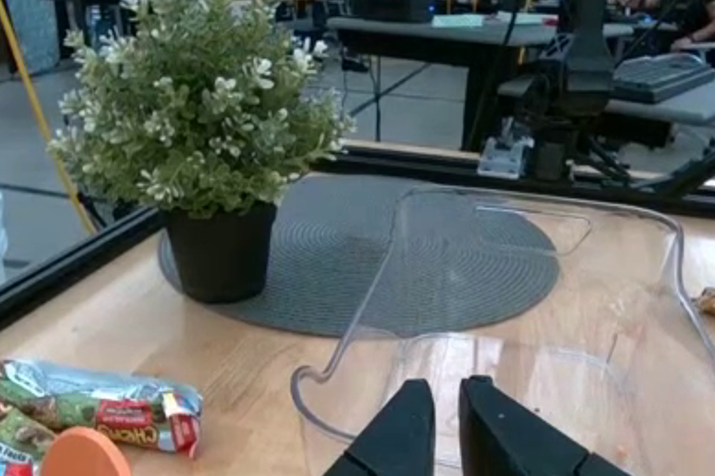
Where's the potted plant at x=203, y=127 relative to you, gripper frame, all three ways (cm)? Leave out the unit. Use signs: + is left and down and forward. [12.3, -2.6, 28.1]
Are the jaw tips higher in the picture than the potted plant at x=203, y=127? no
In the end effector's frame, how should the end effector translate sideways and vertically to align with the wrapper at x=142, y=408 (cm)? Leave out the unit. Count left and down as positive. [13.9, 10.9]
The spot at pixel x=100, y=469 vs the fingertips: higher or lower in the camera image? lower
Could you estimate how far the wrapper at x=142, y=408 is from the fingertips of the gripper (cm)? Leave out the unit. 25.0
